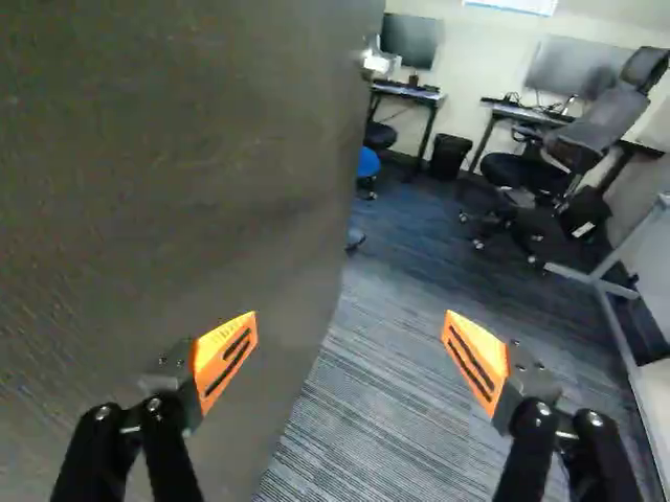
**Which object lies further away from the lens, pixel x=281, y=45 or the dark panel @ x=168, y=158?
[1] the dark panel @ x=168, y=158
[2] pixel x=281, y=45**
2

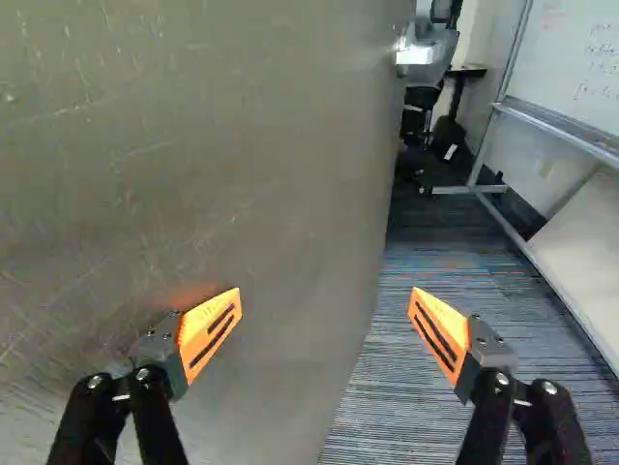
**Which object lies further away from the lens, pixel x=523, y=405 or the whiteboard @ x=572, y=67?
[1] pixel x=523, y=405
[2] the whiteboard @ x=572, y=67**
2

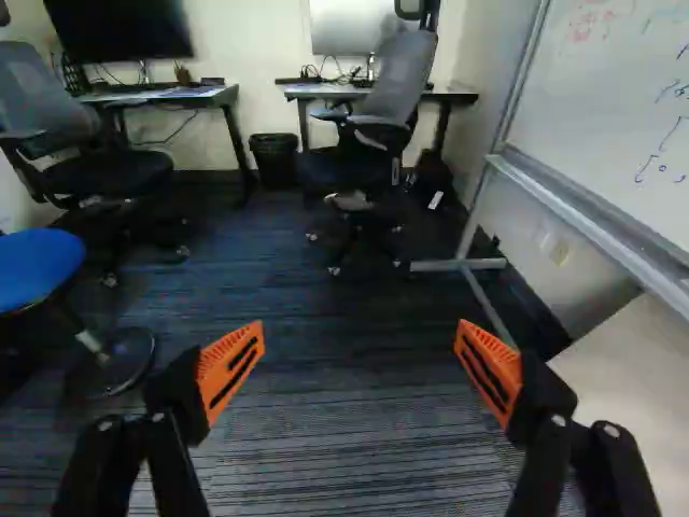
**Which object lies further away from the lens, the black bin @ x=275, y=161 or pixel x=218, y=99?
[1] the black bin @ x=275, y=161
[2] pixel x=218, y=99**
1

